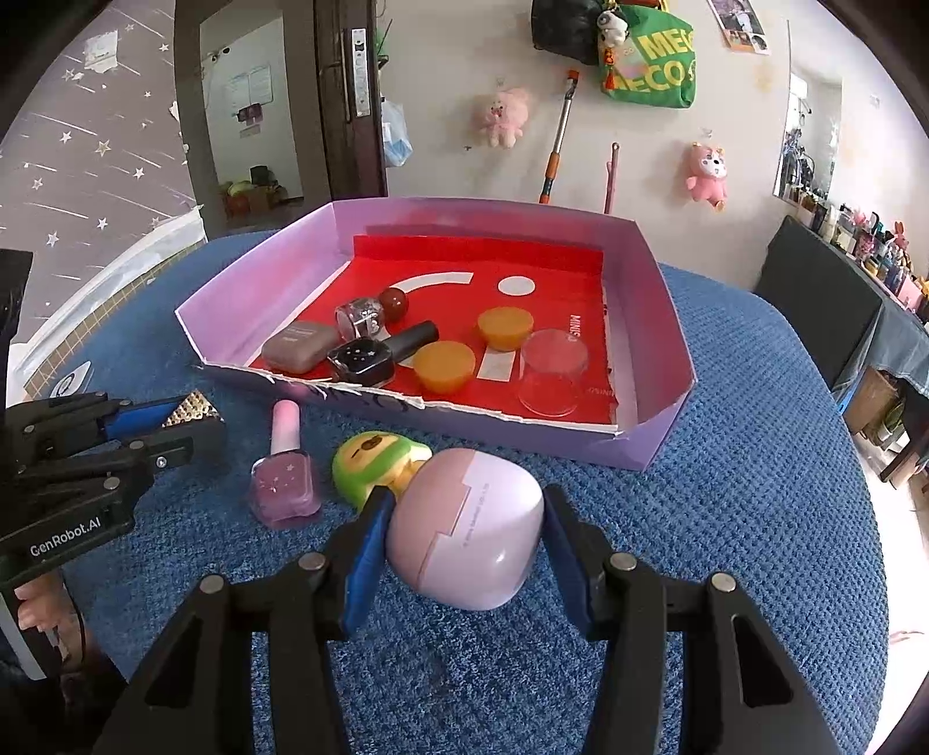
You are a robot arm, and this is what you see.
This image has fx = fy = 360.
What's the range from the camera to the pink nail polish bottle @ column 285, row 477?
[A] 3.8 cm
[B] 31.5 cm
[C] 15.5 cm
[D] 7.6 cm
[C] 15.5 cm
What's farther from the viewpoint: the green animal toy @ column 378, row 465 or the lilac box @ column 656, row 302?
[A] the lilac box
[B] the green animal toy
[A] the lilac box
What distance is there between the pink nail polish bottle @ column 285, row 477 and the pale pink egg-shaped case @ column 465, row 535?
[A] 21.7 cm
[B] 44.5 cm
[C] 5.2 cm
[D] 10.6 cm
[D] 10.6 cm
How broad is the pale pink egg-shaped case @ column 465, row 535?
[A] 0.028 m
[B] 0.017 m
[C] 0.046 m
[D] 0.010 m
[C] 0.046 m
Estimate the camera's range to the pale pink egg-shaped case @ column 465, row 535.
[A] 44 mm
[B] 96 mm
[B] 96 mm
